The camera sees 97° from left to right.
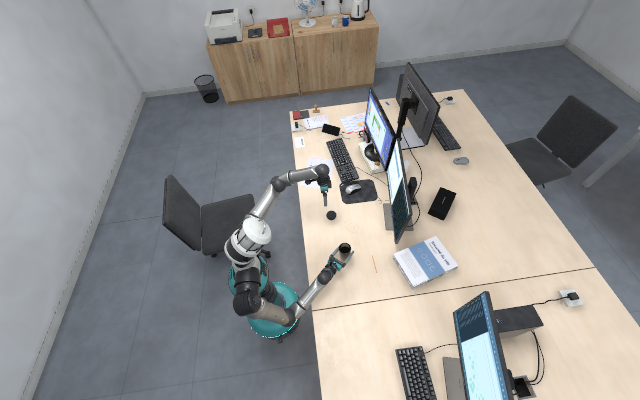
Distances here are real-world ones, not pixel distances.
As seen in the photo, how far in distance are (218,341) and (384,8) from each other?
410.7cm

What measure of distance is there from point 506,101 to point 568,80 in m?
1.028

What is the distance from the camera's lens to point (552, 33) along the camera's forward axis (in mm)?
4178

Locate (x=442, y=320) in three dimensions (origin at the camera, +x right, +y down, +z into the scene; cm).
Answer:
(64.2, 63.1, 149.4)

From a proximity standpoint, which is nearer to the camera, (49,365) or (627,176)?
(49,365)

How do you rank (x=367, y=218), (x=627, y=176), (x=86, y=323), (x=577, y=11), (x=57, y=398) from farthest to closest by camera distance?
(x=577, y=11) > (x=627, y=176) > (x=86, y=323) > (x=57, y=398) > (x=367, y=218)

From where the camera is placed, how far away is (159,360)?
211.5 centimetres

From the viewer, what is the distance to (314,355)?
6.821 ft

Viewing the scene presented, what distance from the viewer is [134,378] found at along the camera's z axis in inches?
80.95

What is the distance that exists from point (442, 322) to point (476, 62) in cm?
413.8

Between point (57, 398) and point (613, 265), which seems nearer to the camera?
point (57, 398)

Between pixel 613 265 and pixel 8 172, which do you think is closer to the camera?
pixel 8 172

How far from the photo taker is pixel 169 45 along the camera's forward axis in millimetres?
3622

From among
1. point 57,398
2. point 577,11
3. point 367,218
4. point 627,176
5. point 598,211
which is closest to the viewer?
point 367,218

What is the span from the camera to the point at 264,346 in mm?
2132

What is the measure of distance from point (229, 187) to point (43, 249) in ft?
5.092

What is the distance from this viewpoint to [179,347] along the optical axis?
2.160 metres

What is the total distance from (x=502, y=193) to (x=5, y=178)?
351.5cm

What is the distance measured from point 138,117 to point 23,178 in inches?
75.90

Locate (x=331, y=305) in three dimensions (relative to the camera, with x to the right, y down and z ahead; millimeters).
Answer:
(63, 581, 1569)

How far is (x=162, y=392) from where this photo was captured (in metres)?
1.997

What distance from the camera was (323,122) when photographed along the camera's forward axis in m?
2.460

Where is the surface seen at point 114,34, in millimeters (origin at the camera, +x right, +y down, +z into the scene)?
(-2482, -1999, 3444)
